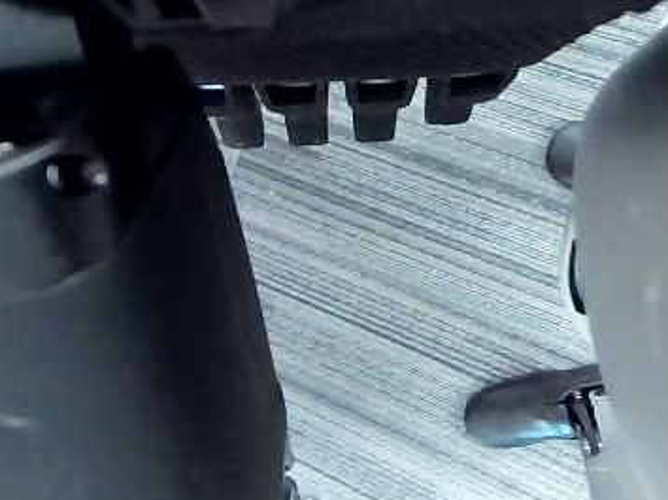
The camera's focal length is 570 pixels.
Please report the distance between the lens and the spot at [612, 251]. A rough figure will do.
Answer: roughly 0.10 m
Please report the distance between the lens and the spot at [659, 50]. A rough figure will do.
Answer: roughly 0.09 m
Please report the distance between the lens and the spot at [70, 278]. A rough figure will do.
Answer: roughly 0.05 m
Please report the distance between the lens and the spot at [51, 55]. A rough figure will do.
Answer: roughly 0.05 m
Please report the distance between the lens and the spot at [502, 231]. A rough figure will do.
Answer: roughly 0.59 m
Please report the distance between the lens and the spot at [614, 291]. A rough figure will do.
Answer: roughly 0.10 m
